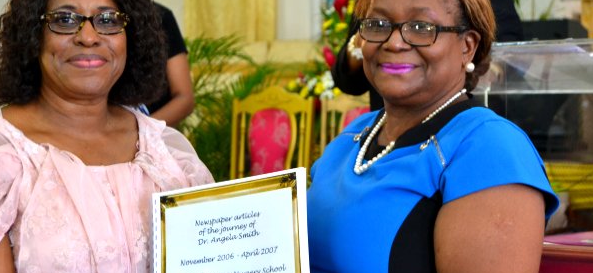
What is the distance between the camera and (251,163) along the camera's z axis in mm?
6936

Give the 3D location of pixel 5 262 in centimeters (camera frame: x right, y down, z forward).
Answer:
(-57, 25, 201)

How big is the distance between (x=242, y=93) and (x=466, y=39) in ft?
16.6

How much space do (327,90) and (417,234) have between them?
475cm

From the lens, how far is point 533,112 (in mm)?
3638

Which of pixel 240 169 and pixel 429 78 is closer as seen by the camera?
pixel 429 78

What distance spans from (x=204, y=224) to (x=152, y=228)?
16cm

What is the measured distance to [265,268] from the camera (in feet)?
6.22

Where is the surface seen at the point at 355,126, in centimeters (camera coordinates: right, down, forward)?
(13, -2, 230)

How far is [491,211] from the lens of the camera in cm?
176

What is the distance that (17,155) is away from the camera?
2092mm

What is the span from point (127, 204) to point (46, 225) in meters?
0.19

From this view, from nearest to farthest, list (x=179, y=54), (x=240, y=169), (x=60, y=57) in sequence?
1. (x=60, y=57)
2. (x=179, y=54)
3. (x=240, y=169)

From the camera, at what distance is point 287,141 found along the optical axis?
6806 millimetres

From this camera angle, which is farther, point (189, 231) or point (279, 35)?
point (279, 35)

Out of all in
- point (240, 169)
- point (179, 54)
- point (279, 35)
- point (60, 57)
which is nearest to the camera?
point (60, 57)

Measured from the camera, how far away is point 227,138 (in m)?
6.97

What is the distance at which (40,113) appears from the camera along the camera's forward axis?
225cm

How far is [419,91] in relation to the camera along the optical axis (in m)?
1.99

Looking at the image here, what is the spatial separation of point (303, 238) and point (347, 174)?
0.79 feet

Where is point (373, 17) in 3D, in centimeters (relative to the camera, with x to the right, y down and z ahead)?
(15, -23, 199)

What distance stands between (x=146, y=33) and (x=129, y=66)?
10 cm

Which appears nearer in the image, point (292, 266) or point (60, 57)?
point (292, 266)
